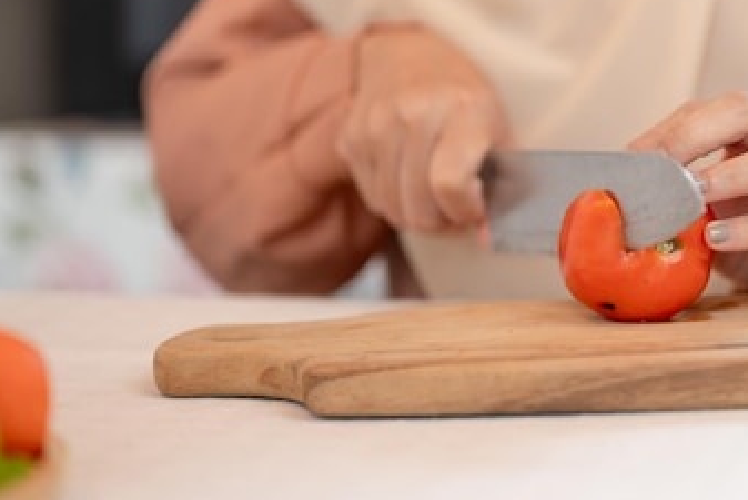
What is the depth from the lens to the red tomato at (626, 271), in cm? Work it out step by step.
Opposite edges: (558, 255), (714, 255)
True size across the line of sight ≈ 7.9 cm
Size in pixels = 714 − 558 = 156 px
Focal length ≈ 1530 px
Distance = focal length × true size / size in pixels = 1530 × 7.9 / 156 = 77.5 cm
